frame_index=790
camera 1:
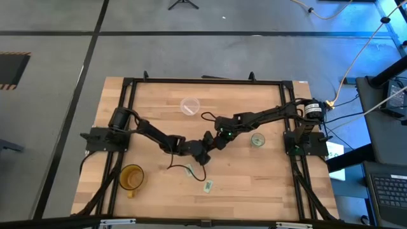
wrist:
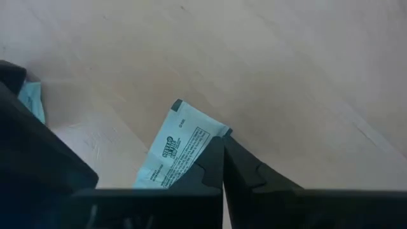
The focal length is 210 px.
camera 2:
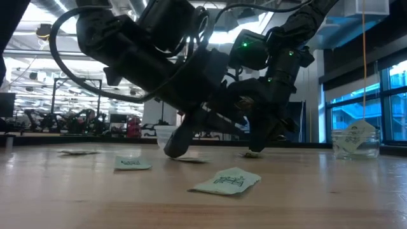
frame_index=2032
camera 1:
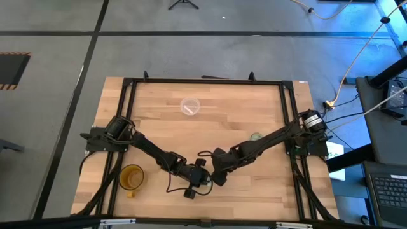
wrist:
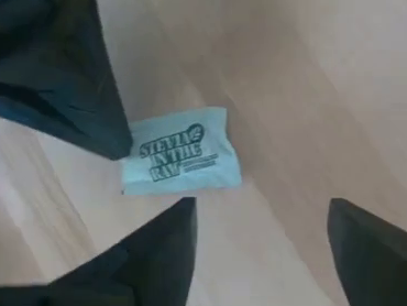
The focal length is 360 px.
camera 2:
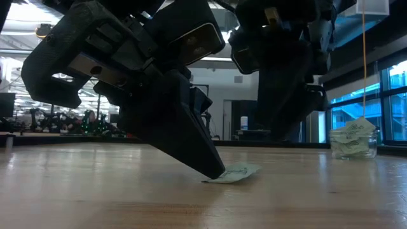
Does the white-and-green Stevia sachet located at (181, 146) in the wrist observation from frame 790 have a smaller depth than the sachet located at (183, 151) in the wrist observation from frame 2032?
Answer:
Yes.
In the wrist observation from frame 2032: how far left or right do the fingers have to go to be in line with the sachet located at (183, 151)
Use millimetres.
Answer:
Left by 31mm.
